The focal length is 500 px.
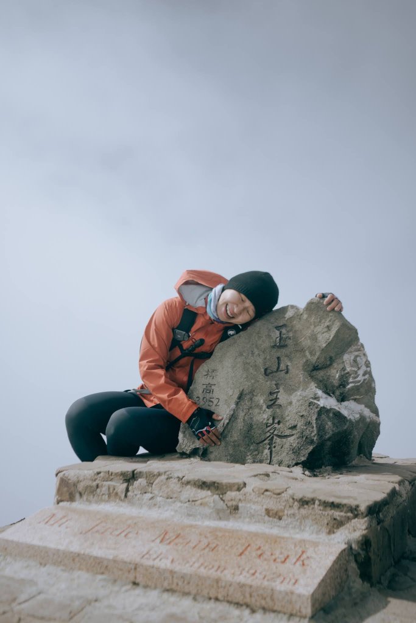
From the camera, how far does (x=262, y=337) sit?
3.55 metres

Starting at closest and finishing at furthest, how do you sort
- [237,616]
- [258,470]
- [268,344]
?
1. [237,616]
2. [258,470]
3. [268,344]

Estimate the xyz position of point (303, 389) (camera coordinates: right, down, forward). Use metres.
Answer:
(0.61, 0.50, 3.21)

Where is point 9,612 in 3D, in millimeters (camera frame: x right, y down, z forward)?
(-825, 1254, 2078)

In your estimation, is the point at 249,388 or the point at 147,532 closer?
the point at 147,532

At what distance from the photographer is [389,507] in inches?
102

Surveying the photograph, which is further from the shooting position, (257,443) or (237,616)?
(257,443)

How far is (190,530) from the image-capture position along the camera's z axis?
2.47 metres

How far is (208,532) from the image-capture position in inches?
95.7

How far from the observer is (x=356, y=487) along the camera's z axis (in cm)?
263

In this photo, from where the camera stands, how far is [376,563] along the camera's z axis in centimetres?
233

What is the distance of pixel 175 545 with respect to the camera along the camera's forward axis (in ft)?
7.75

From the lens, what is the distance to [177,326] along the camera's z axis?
3.65 metres

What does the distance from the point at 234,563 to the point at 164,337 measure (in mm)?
1716

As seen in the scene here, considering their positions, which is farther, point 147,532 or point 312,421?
point 312,421

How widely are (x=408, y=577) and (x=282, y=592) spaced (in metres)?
0.91

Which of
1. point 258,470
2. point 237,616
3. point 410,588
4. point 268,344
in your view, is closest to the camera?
point 237,616

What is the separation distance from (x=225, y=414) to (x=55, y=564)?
4.39ft

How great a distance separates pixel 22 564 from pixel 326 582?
1.50 meters

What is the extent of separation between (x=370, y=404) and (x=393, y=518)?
0.84 meters

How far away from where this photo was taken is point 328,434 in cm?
302

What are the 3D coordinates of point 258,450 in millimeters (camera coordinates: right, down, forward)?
(320, 880, 3160)

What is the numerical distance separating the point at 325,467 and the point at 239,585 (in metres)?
1.21
